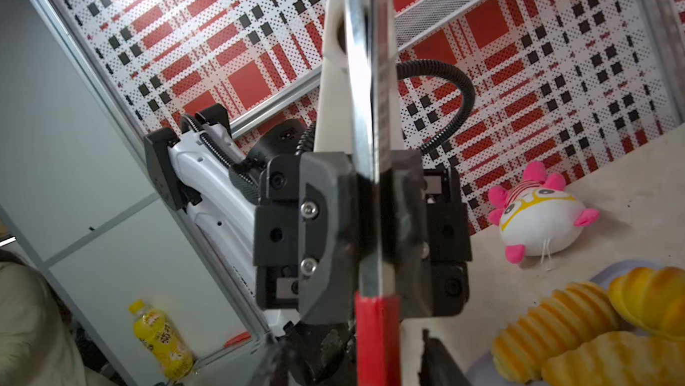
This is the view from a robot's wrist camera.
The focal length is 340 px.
Input: how far away is the loaf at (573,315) from the gripper's fingertips in x, y and z? use metres and camera axes x right, y up, z backward, measuring from the fingertips.
Output: [0.238, -0.091, -0.270]
